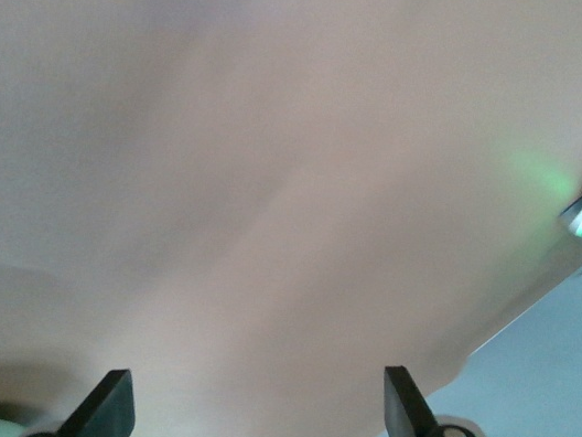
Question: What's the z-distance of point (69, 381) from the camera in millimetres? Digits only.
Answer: 342

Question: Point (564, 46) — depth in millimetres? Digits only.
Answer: 298

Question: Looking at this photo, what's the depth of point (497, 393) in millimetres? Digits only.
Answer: 689

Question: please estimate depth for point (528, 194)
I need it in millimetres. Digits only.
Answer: 412

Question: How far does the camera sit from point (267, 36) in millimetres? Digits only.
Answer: 216

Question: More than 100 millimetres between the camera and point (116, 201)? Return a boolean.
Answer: True

